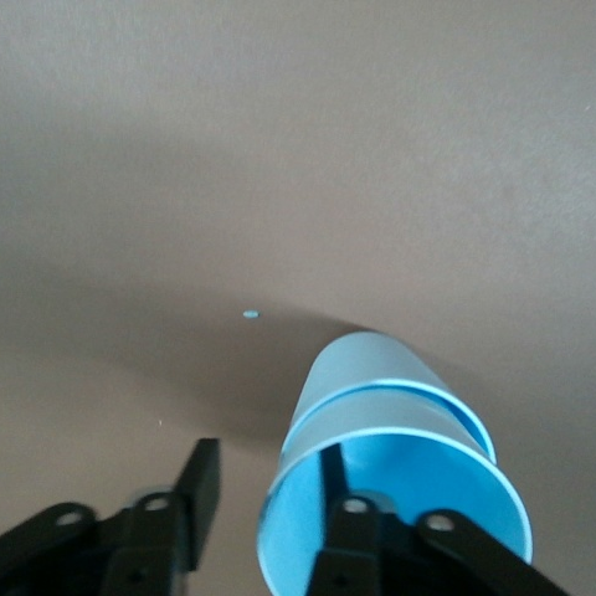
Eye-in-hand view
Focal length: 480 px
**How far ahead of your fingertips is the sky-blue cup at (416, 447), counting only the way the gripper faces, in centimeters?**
Estimated 4.5 cm.

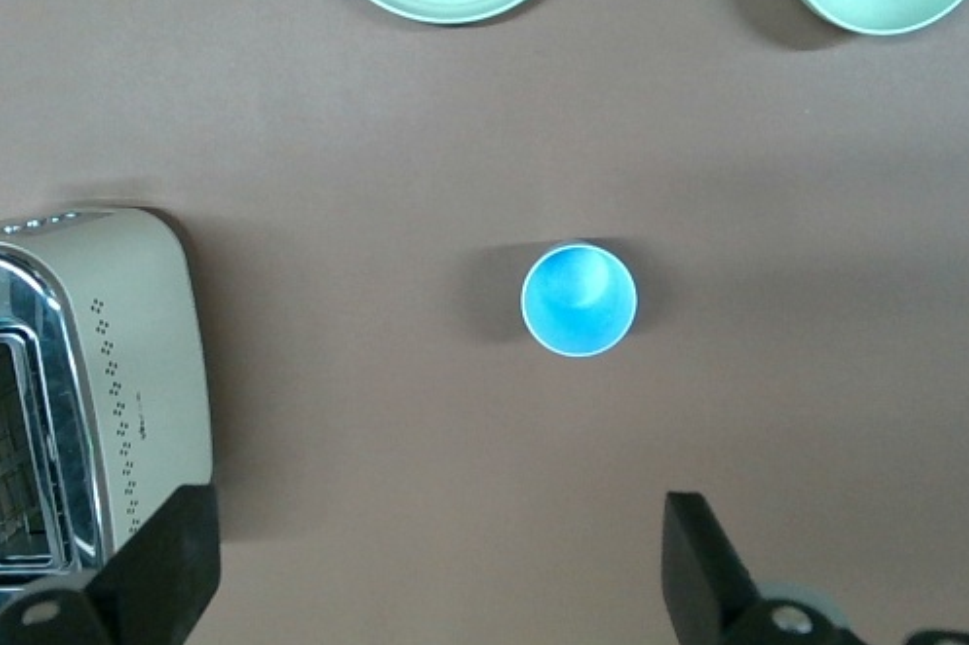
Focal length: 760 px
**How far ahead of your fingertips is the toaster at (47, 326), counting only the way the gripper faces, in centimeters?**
Estimated 25.8 cm.

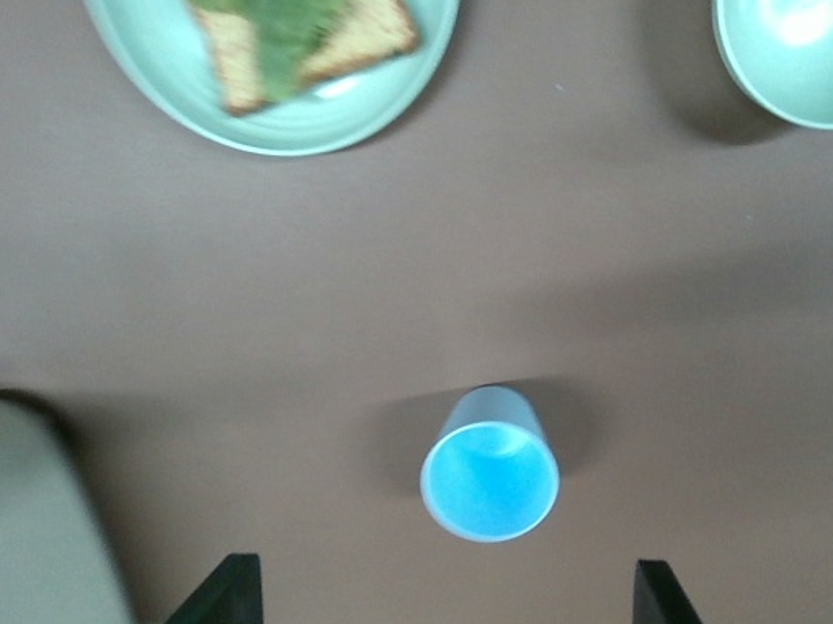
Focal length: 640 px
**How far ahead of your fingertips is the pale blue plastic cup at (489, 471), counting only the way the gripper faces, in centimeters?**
Estimated 26.6 cm.

